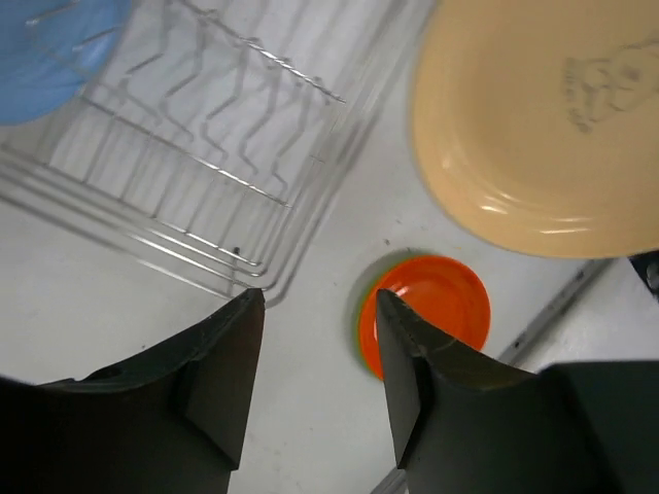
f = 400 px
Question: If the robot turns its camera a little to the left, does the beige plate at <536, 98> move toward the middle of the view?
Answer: no

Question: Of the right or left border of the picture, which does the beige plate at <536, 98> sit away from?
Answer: left

